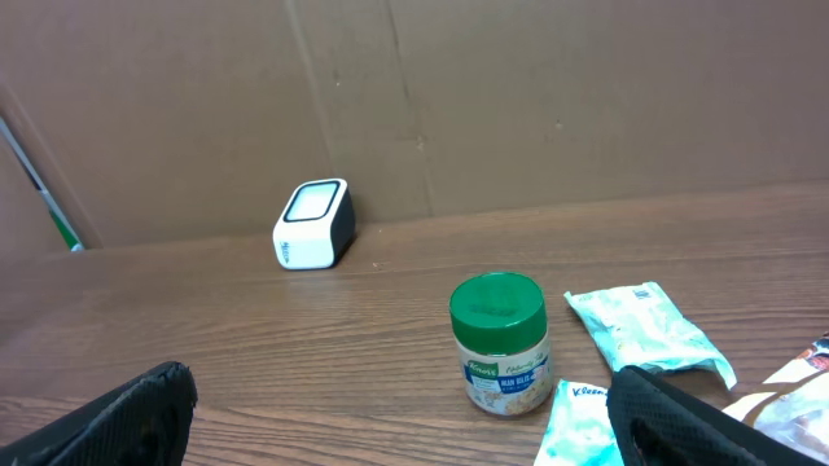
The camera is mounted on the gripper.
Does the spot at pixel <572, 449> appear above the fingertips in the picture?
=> no
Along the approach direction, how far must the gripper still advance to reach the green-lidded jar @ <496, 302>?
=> ~169 millimetres
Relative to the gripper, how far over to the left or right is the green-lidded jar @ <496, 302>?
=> right by 57 millimetres
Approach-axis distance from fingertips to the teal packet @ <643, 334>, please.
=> ~178 millimetres
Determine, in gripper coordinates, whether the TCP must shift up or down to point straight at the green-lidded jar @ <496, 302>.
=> down
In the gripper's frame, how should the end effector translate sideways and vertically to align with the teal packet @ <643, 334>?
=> right by 170 millimetres, then down by 126 millimetres
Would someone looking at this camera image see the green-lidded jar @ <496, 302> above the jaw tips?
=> yes
